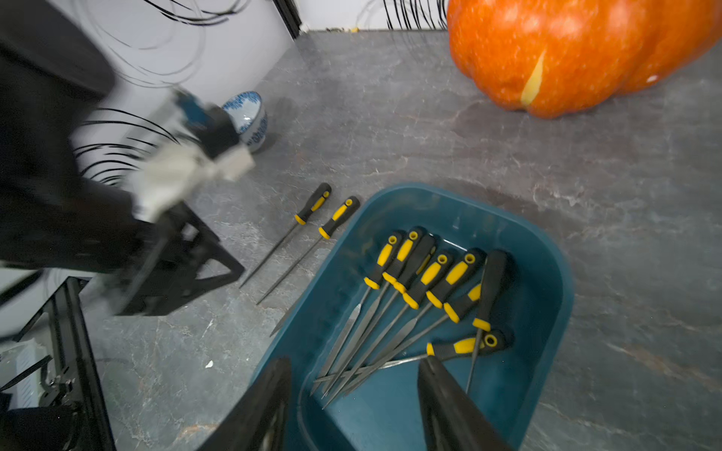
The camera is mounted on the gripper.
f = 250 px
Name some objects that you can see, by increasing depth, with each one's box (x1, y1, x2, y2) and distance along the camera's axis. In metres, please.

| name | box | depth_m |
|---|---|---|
| yellow black handled file | [426, 329, 511, 361] | 0.197 |
| orange pumpkin | [447, 0, 722, 118] | 0.207 |
| yellow black handled file | [473, 249, 511, 332] | 0.208 |
| teal plastic bin | [252, 184, 573, 451] | 0.214 |
| yellow black handled file | [443, 283, 481, 323] | 0.218 |
| yellow black handled file | [426, 248, 485, 309] | 0.231 |
| yellow black handled file | [403, 249, 458, 309] | 0.242 |
| yellow black handled file | [392, 234, 437, 294] | 0.248 |
| yellow black handled file | [364, 231, 405, 289] | 0.261 |
| yellow black handled file | [383, 226, 427, 283] | 0.265 |
| yellow black handled file | [319, 196, 360, 239] | 0.314 |
| yellow black handled file | [294, 182, 332, 225] | 0.336 |

